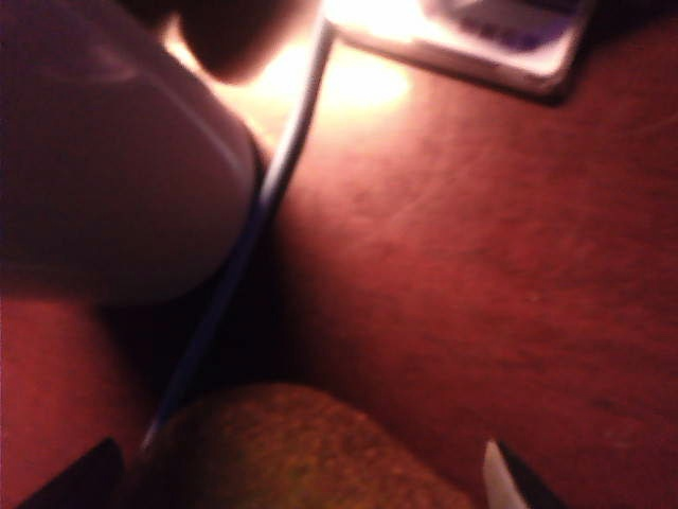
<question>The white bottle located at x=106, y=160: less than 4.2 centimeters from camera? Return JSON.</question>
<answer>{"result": false}</answer>
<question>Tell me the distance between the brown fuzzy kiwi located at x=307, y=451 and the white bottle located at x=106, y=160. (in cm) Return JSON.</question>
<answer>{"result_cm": 7.1}</answer>
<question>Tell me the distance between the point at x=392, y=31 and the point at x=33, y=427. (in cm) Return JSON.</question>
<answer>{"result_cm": 13.6}</answer>
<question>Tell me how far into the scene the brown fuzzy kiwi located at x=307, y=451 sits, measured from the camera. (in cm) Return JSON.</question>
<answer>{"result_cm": 10.6}</answer>
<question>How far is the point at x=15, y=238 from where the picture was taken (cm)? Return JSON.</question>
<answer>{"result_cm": 7.3}</answer>
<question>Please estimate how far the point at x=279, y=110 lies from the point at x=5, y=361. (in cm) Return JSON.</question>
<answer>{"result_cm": 10.1}</answer>
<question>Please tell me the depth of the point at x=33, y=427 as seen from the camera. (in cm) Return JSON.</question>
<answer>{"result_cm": 12.7}</answer>
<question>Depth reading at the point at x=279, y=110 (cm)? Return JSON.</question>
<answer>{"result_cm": 12.0}</answer>
